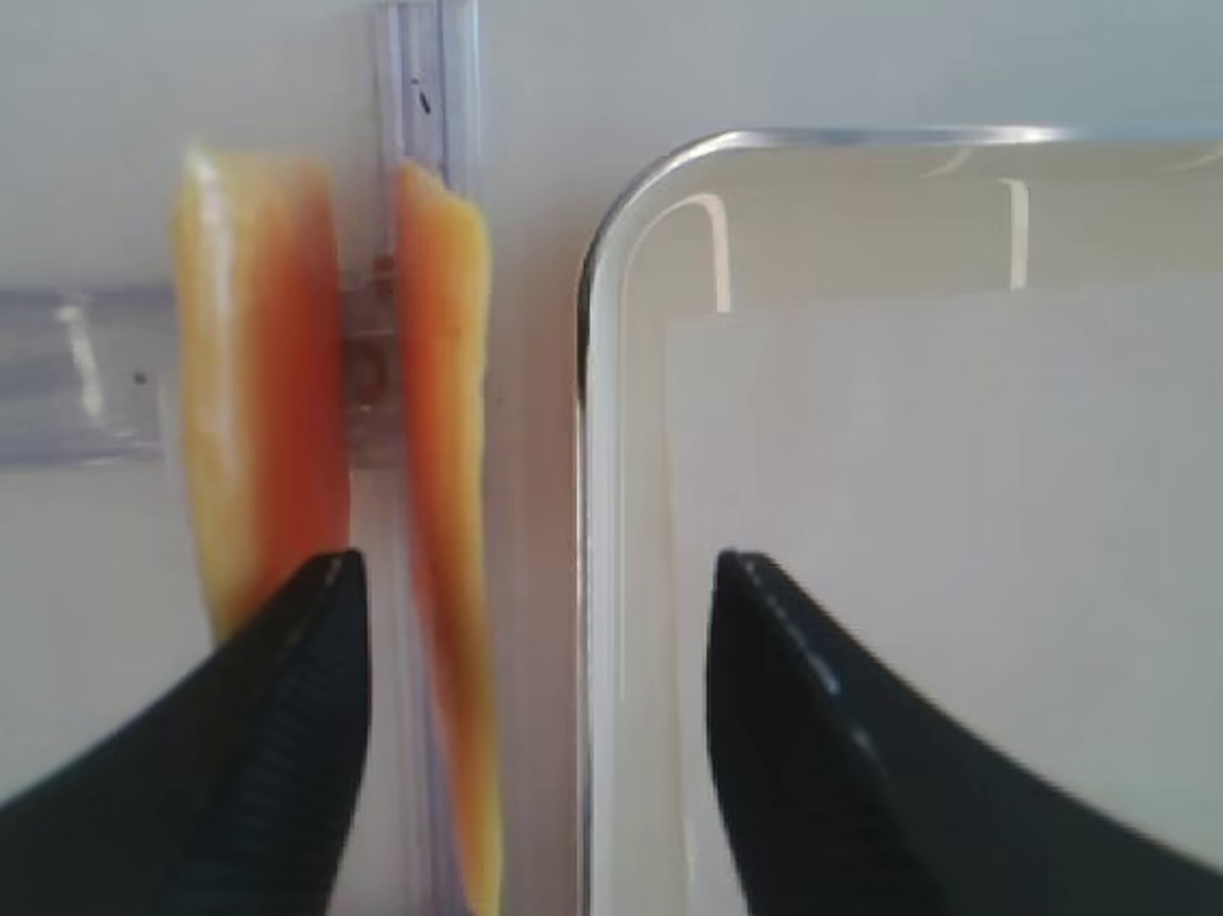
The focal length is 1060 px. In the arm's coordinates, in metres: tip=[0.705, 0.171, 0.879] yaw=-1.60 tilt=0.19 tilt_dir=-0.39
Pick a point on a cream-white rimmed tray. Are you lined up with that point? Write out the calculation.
Cream-white rimmed tray: at (586, 526)
Where the gripper would land: (502, 401)
Offset right in the image ≈ 0.017 m
Offset up in the image ≈ -0.026 m
Image right, in the arm's axes = (cos(yaw), sin(yaw)) = (cos(-1.60), sin(-1.60)) = (-0.029, -1.000)
Image up, in the arm's axes = (-sin(yaw), cos(yaw)) = (1.000, -0.029)
Move = offset right × image right + offset up × image up = 0.017 × (-0.029, -1.000) + (-0.026) × (1.000, -0.029) = (-0.026, -0.016) m
Goal = tip + move = (0.705, 0.171) + (-0.026, -0.016) = (0.679, 0.155) m
Distance to move = √((-0.026)² + (-0.016)²) = 0.031 m
Lined up (within 0.02 m)? 0.031 ≥ 0.02, so no
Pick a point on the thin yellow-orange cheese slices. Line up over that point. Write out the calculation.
Thin yellow-orange cheese slices: at (446, 526)
Where the gripper would land: (502, 401)
Offset right in the image ≈ -0.011 m
Offset up in the image ≈ 0.009 m (as if seen from straight overhead; perspective puts the point's pixel below the landing spot)
Image right, in the arm's axes = (cos(yaw), sin(yaw)) = (cos(-1.60), sin(-1.60)) = (-0.029, -1.000)
Image up, in the arm's axes = (-sin(yaw), cos(yaw)) = (1.000, -0.029)
Move = offset right × image right + offset up × image up = -0.011 × (-0.029, -1.000) + 0.009 × (1.000, -0.029) = (0.009, 0.011) m
Goal = tip + move = (0.705, 0.171) + (0.009, 0.011) = (0.714, 0.182) m
Distance to move = √(0.009² + 0.011²) = 0.014 m
Lined up before the move (within 0.02 m)? 0.014 < 0.02, so yes
